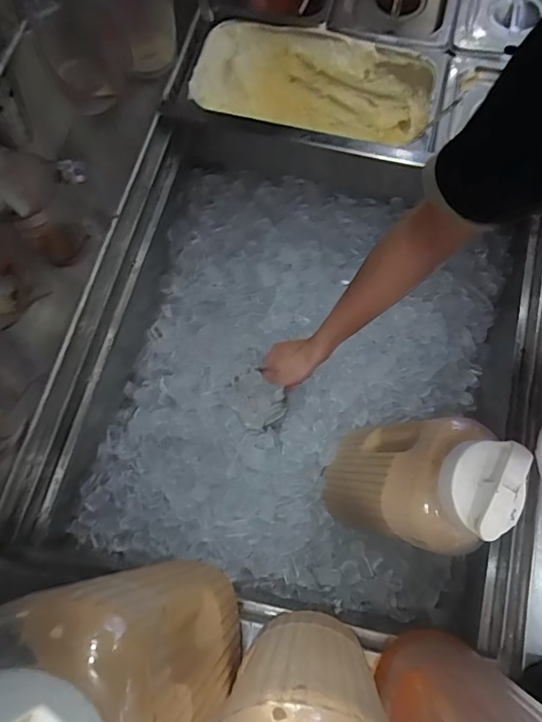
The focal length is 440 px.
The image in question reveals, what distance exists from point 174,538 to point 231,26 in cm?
66.8

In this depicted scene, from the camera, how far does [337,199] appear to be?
671 millimetres

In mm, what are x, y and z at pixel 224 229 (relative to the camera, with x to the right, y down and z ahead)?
(-62, -183, 669)

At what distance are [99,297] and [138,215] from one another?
0.375 ft

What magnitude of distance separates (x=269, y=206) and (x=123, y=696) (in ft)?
1.994

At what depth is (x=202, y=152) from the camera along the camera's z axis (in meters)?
0.629

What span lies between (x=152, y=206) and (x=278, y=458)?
354 mm

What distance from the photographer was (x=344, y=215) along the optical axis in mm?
674

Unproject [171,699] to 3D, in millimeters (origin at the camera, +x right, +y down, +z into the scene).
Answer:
(-53, 179, 217)

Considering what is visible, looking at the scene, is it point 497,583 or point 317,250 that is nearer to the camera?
point 497,583

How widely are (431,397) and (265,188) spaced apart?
1.263 ft

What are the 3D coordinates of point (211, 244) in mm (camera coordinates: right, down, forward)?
(-81, -161, 669)

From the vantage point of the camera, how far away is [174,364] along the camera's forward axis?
24.50 inches

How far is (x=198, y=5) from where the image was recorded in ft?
2.043

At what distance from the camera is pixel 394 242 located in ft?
1.499

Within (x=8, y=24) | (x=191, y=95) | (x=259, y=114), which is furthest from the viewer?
(x=259, y=114)

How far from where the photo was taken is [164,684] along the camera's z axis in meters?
0.223

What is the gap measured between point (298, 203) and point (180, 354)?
10.91 inches

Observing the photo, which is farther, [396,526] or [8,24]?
[8,24]

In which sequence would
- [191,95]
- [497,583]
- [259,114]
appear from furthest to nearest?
[259,114] → [191,95] → [497,583]

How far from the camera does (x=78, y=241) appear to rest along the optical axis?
52.9 centimetres

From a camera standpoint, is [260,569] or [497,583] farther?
[260,569]

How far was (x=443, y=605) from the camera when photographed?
0.486 m
